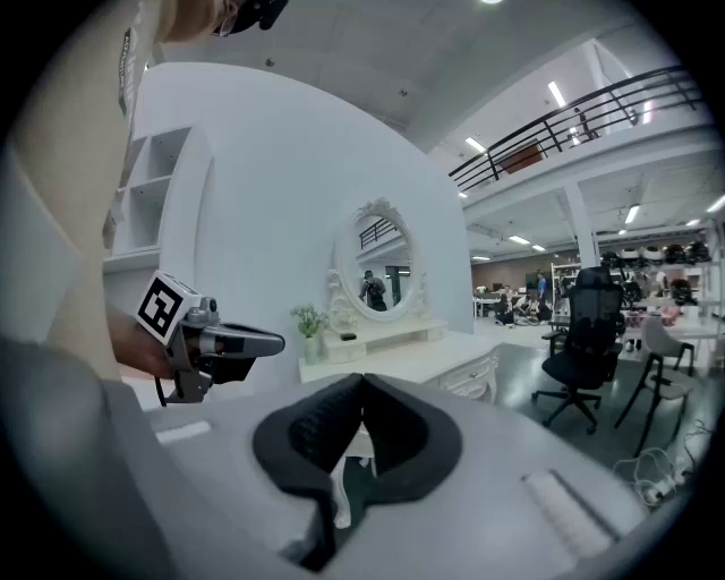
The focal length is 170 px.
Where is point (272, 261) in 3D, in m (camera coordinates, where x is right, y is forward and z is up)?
(-0.449, 0.787, 0.139)

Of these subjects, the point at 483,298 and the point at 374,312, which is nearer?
the point at 374,312

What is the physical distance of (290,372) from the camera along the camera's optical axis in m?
0.803

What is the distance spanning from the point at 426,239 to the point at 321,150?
0.927 metres

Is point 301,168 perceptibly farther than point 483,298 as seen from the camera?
No

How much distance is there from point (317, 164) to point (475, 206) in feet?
11.305

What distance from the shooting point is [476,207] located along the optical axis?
292.7cm

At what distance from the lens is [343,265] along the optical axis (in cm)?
85.8

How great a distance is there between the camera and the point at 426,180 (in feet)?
3.947

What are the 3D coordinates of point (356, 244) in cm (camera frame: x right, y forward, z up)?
(-3.7, 97.6, 26.2)

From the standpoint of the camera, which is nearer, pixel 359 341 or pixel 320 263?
pixel 359 341

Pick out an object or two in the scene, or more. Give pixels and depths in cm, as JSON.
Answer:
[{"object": "drawer", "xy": [470, 373], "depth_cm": 66.2}]

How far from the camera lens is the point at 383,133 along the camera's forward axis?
1072 mm

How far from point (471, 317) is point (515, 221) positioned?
3404 mm

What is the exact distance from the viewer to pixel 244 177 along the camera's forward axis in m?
0.723

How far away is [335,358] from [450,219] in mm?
1353

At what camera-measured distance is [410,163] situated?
45.31 inches

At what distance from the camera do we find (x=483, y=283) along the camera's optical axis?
5145mm
